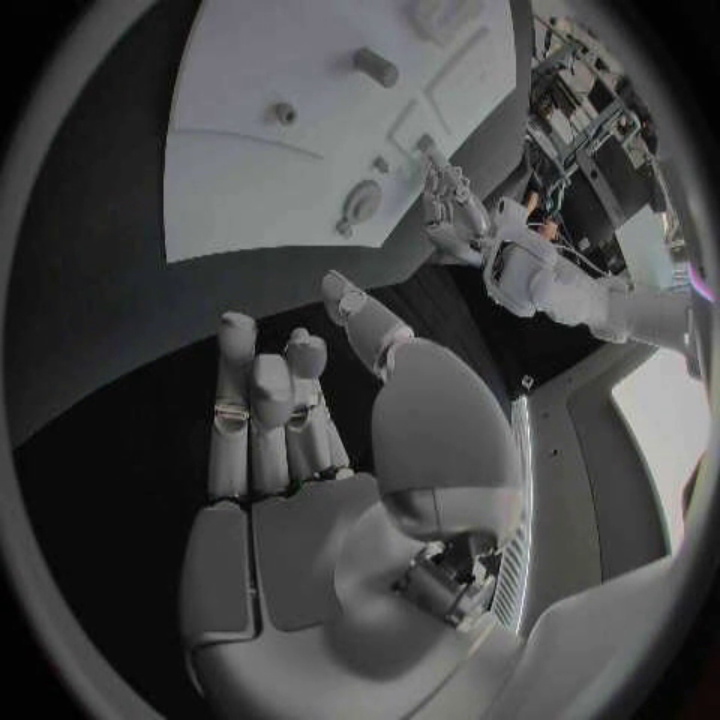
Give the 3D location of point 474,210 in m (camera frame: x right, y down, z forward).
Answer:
(0.167, -0.163, 0.223)

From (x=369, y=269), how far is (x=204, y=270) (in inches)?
15.78

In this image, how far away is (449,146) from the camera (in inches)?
9.60

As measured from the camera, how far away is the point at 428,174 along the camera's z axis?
0.801 ft

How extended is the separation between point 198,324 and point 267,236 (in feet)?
0.491

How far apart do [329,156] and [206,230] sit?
0.136 metres

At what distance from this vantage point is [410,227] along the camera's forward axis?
44.3 centimetres

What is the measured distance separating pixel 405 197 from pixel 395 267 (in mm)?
312

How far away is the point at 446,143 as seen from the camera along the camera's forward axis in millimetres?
235

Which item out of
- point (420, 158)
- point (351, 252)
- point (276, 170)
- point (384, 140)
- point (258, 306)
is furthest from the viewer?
point (351, 252)

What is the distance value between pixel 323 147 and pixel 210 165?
10.6 centimetres

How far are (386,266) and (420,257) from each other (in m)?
0.226

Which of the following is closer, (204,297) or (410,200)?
(204,297)

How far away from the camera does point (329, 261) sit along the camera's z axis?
360 millimetres

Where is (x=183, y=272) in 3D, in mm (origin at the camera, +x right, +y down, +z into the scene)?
(-183, -75, 167)

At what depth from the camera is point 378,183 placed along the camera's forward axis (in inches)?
9.82

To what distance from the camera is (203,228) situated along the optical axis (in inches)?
5.74

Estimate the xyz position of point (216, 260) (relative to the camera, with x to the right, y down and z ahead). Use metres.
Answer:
(-0.155, -0.090, 0.191)

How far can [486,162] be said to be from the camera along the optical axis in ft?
1.142

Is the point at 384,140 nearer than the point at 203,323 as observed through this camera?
Yes

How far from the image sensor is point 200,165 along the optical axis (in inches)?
3.93

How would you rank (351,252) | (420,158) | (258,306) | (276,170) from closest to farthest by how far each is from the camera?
1. (276,170)
2. (420,158)
3. (258,306)
4. (351,252)
